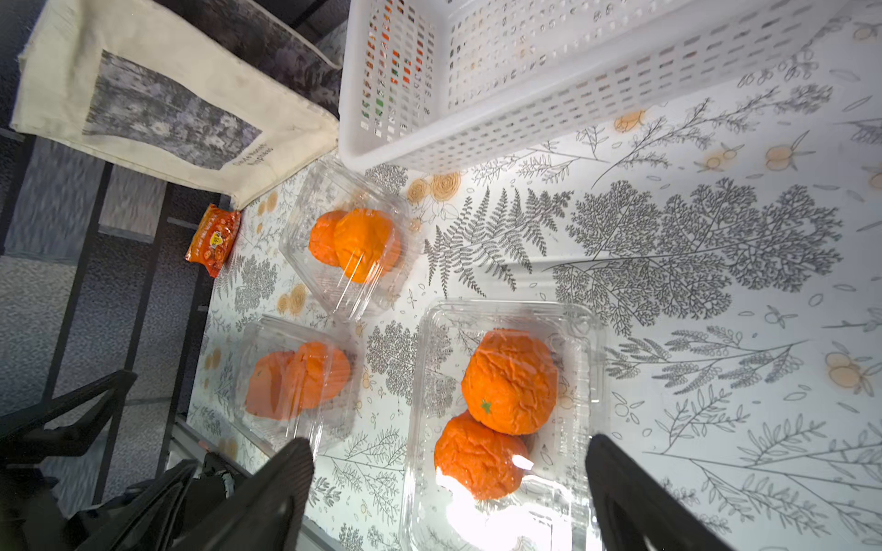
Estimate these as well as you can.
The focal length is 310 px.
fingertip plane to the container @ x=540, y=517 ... 7.0cm
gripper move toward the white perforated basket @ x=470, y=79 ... 2.5cm right, 11.9cm up, 33.4cm forward
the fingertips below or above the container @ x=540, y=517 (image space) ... above
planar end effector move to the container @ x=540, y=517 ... 7.0cm right, 16.5cm down
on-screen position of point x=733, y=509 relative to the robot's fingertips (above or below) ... below
